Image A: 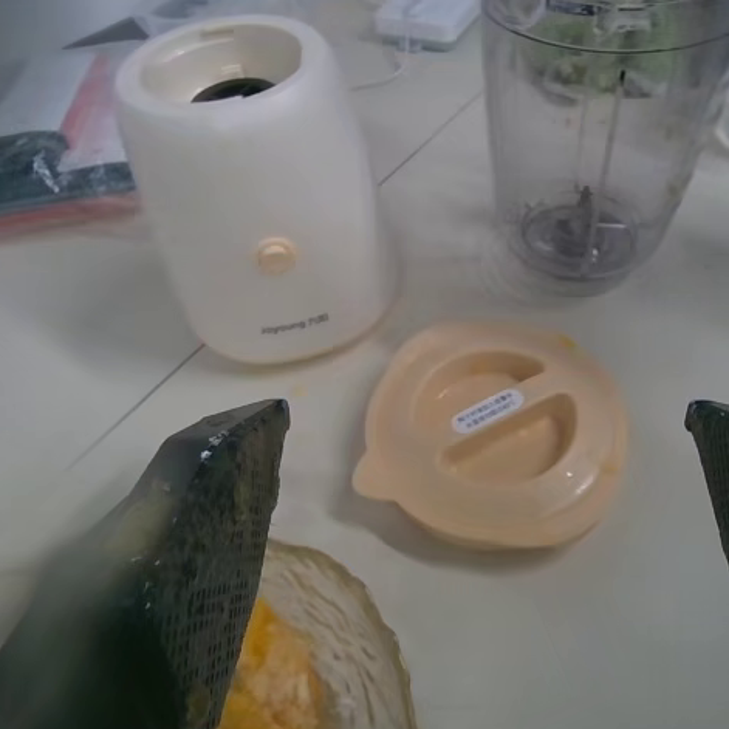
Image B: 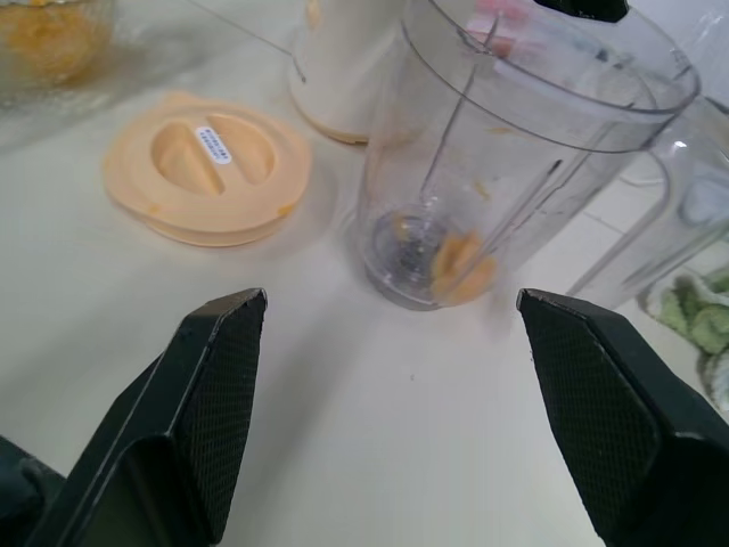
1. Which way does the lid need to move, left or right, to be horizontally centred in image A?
Left.
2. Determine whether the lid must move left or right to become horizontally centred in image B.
Right.
